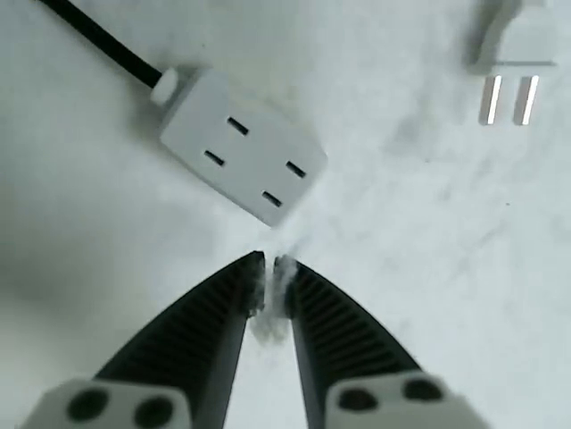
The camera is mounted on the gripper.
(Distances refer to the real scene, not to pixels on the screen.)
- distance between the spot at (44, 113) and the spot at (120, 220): 4.3 cm.
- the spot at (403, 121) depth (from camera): 14.1 cm.
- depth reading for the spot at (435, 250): 15.8 cm.
